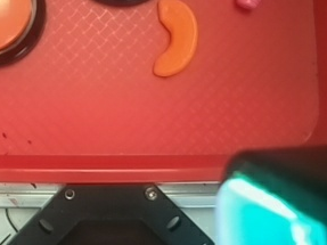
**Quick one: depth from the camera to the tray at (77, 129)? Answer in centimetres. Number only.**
28.9

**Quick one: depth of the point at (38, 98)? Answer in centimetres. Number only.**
28.1

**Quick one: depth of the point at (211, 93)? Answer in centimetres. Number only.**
31.3

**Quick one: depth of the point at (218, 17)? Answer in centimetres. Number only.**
31.3

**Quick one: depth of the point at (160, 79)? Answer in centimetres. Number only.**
30.3

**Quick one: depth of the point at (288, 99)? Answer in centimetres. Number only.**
32.9

